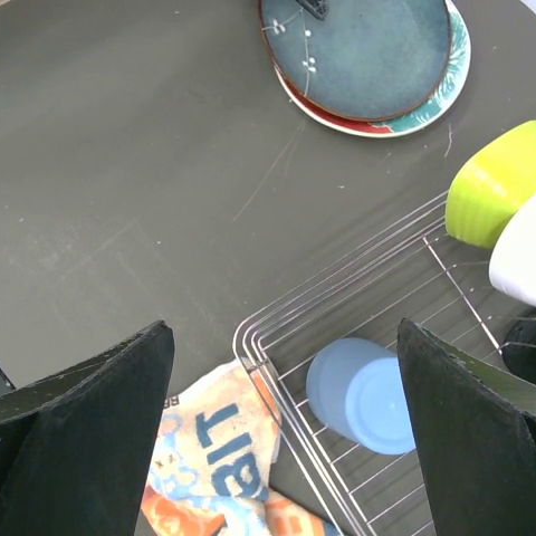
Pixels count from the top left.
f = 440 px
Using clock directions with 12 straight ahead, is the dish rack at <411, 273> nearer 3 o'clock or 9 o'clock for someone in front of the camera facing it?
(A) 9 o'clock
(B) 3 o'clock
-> A
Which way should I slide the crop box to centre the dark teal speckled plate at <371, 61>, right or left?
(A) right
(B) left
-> A
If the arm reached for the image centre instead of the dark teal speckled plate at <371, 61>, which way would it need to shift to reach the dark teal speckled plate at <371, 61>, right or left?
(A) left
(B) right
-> B
